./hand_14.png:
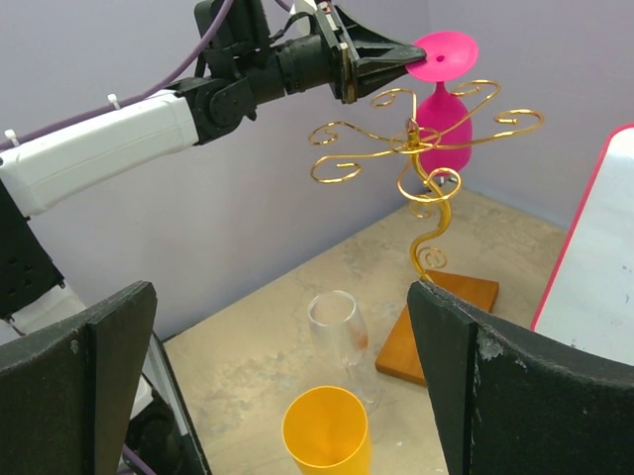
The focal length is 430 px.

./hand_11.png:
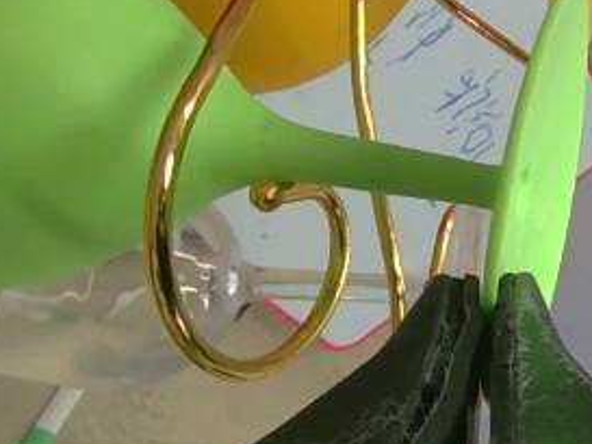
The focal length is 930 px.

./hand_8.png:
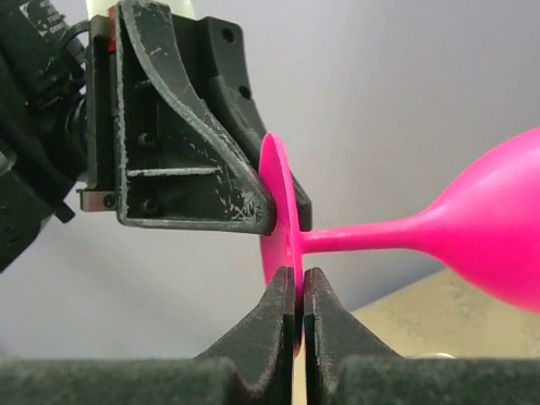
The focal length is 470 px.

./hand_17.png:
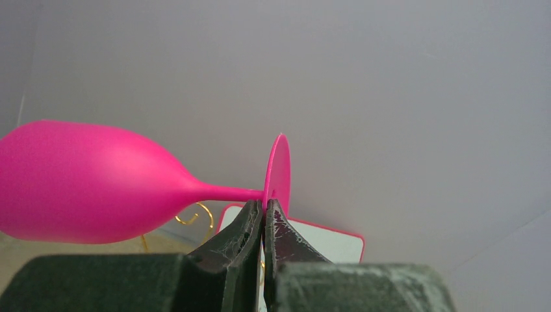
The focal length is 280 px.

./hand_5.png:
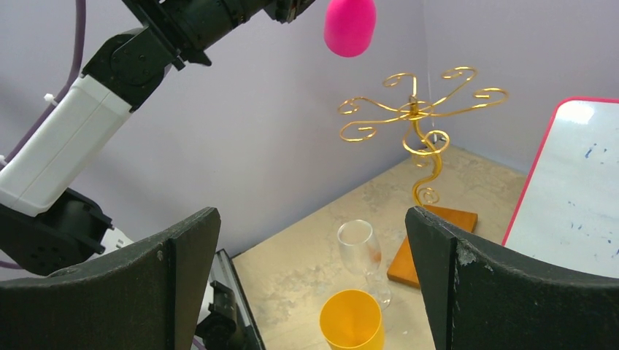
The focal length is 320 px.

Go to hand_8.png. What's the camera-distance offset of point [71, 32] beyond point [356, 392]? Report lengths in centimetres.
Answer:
24.3 centimeters
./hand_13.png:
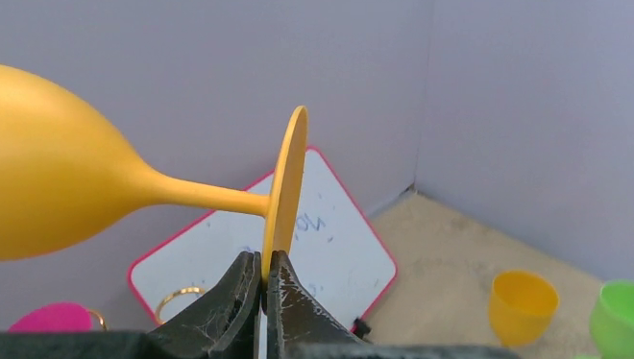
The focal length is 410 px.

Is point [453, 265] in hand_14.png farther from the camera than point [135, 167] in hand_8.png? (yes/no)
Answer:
Yes
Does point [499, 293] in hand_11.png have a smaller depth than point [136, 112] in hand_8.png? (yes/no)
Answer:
Yes
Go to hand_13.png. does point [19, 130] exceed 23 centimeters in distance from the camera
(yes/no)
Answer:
No
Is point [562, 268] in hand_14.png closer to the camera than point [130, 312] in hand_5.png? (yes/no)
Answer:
No
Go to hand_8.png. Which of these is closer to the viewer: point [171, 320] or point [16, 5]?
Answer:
Point [16, 5]
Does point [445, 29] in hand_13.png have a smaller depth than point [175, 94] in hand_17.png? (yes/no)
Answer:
No
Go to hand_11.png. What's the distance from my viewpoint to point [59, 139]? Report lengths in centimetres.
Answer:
16.3 centimeters
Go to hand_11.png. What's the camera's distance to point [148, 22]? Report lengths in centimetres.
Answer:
17.2 centimeters
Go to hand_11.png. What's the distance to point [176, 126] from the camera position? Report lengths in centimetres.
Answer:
15.7 centimeters
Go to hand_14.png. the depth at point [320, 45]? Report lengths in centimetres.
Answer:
46.6 centimeters
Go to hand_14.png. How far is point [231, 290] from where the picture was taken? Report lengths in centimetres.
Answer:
86.8 centimeters
